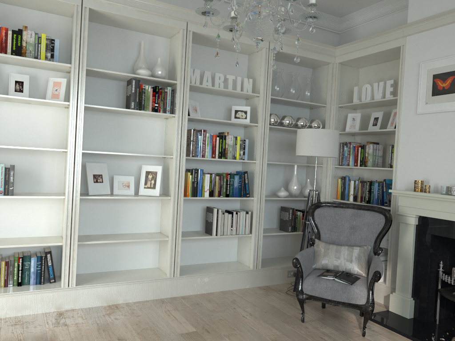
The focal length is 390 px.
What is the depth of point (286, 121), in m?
4.551
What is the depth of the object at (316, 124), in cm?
482.8
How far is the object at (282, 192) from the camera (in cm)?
459.7
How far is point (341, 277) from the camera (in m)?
3.383
